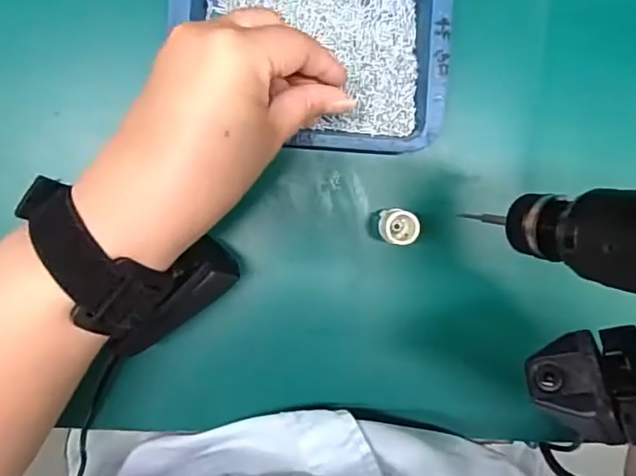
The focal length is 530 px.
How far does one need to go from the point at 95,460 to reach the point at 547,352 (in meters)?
0.37

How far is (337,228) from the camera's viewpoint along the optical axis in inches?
14.34

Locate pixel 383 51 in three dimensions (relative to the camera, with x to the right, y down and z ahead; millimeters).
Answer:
(40, -114, 315)

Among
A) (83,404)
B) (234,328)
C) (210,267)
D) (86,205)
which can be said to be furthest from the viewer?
(234,328)

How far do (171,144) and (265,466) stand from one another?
0.629ft

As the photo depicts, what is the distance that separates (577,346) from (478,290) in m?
0.16

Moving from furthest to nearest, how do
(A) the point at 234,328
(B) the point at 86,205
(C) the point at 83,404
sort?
(A) the point at 234,328, (C) the point at 83,404, (B) the point at 86,205

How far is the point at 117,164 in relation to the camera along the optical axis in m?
0.23

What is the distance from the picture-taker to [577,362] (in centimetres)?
20.0

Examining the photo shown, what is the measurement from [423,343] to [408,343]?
10mm

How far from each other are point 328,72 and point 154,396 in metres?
0.22

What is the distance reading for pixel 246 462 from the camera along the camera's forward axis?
1.039ft

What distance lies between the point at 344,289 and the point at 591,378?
0.20 m

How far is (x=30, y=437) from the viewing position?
258mm

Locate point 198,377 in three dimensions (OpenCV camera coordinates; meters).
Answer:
(-0.074, 0.086, 0.344)

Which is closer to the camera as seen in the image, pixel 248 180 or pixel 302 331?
pixel 248 180

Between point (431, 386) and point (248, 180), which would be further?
point (431, 386)

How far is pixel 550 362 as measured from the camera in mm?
207

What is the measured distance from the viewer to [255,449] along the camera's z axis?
12.60 inches

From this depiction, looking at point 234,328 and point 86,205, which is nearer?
point 86,205

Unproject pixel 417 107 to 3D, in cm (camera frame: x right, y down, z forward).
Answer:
(6.0, -7.9, 31.3)

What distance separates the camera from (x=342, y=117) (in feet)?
1.04

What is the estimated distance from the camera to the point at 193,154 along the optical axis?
22.2cm
